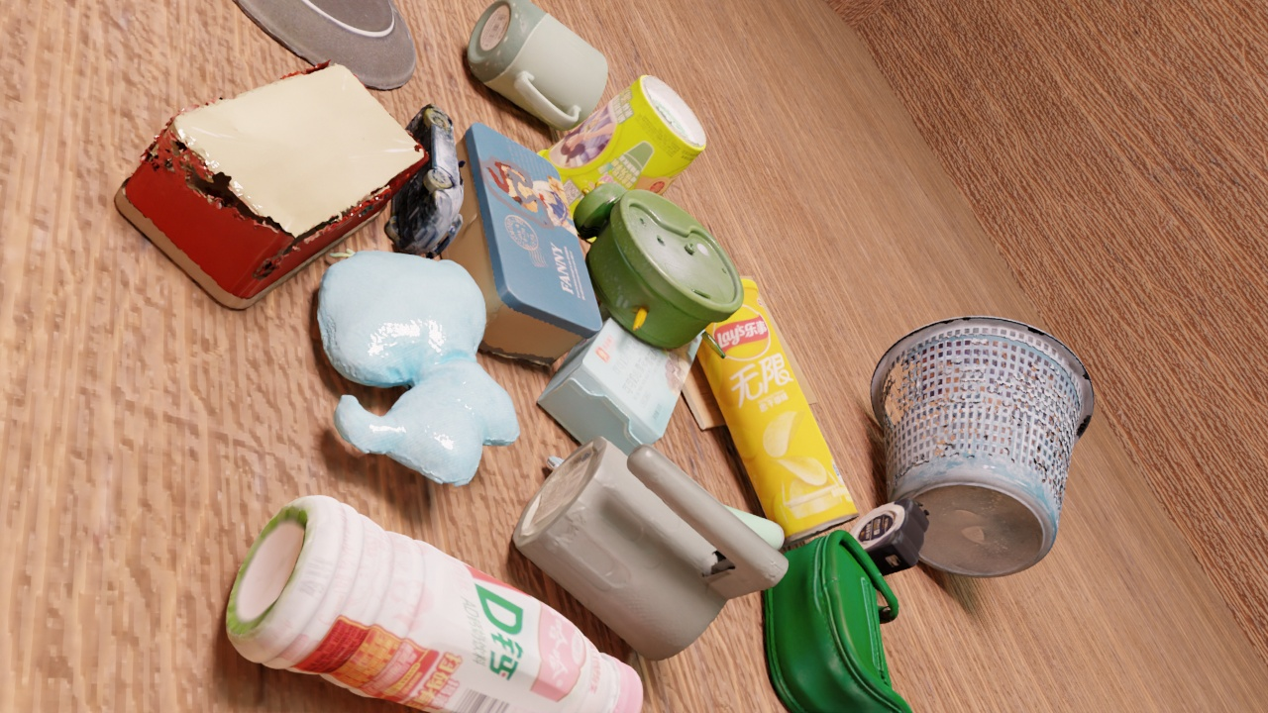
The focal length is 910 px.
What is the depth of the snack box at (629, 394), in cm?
66.5
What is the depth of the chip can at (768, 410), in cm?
74.2
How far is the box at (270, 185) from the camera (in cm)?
50.1
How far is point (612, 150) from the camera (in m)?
0.735
